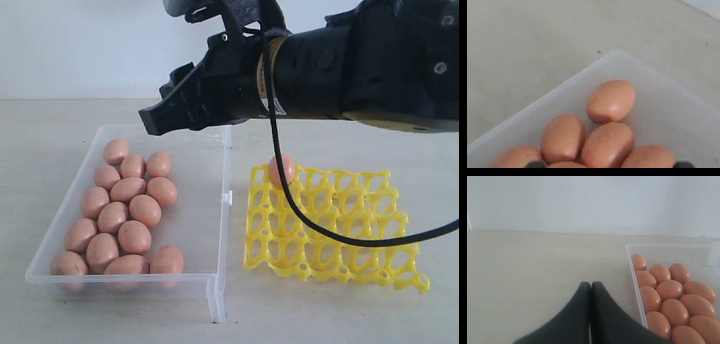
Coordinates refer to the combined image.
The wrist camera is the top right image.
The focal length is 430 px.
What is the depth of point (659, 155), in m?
0.385
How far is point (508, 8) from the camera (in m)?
0.628
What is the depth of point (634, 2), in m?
0.642
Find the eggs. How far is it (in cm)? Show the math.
Pixel: (607, 144)
Edge pixels: (589, 167), (625, 124)
Apparent size = √((625 − 589)² + (167 − 124)²) = 56 px
Physical size ≈ 5.5 cm
Distance = focal length × physical size / apparent size = 430 × 5.5 / 56 = 42.2 cm
